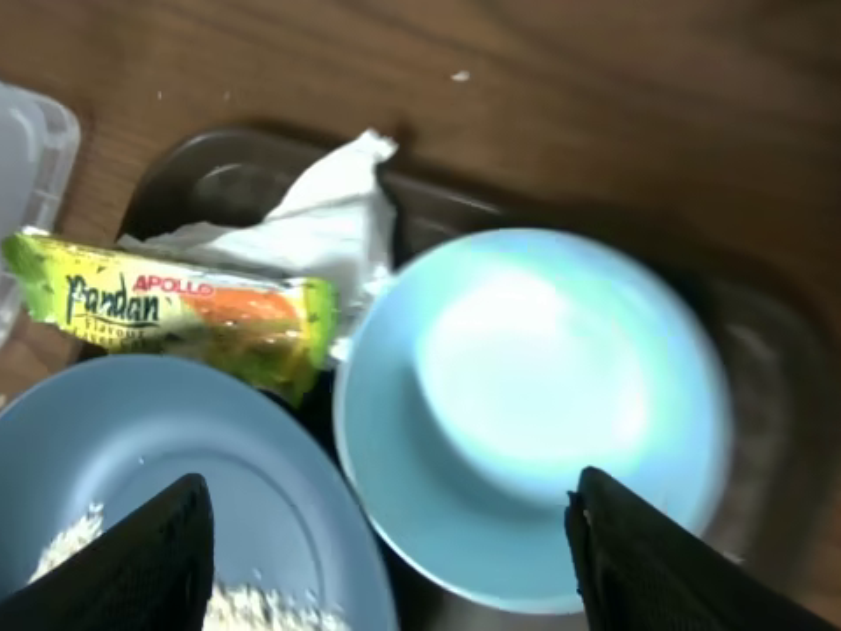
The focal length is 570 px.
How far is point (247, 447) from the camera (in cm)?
24.3
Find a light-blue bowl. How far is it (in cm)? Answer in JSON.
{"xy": [533, 370], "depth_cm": 22.5}
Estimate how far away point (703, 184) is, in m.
0.224
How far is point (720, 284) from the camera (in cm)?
21.6
